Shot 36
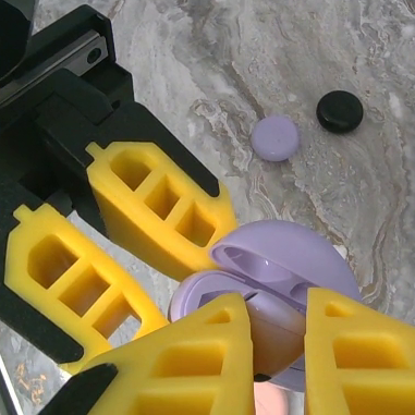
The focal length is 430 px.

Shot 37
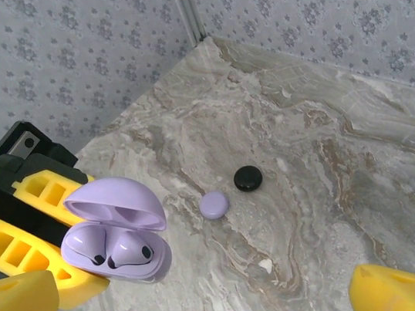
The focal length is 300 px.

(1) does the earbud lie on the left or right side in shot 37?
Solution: left
